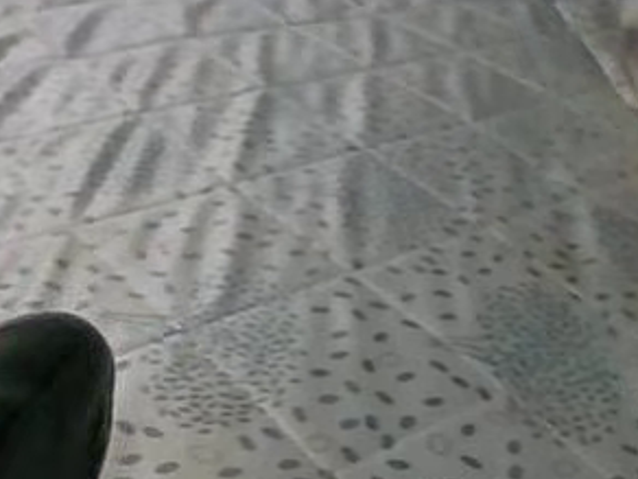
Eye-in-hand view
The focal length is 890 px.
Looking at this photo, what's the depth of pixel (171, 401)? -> 356 mm.
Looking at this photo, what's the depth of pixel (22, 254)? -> 432 mm.
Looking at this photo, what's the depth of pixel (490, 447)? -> 354 mm.
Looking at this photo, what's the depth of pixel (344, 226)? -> 486 mm.
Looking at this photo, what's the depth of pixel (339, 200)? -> 507 mm.
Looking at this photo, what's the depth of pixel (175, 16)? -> 720 mm.
